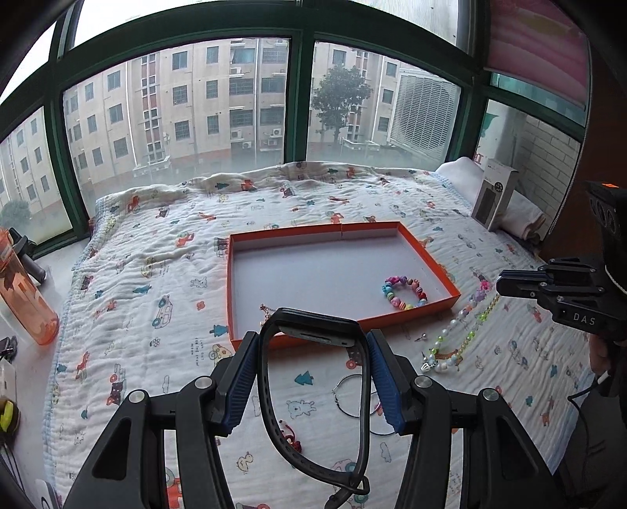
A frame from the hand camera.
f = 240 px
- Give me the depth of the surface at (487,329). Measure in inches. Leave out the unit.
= 11.1
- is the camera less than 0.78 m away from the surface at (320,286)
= Yes.
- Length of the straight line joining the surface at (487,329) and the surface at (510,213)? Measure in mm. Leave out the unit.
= 430
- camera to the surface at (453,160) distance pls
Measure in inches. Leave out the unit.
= 28.5
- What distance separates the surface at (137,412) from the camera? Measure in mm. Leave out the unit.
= 53
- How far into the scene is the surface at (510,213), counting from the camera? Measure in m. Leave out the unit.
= 0.487
